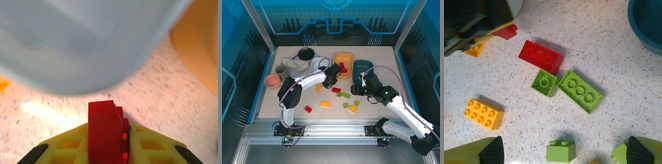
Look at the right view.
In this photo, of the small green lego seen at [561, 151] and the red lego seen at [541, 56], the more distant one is the red lego.
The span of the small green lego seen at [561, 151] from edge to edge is 2.7 centimeters.
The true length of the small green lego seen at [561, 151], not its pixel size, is 4.0 centimeters.
